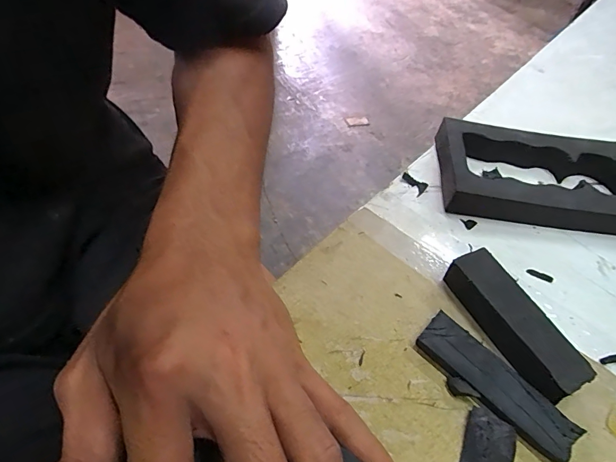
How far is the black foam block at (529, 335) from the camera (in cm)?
21.8
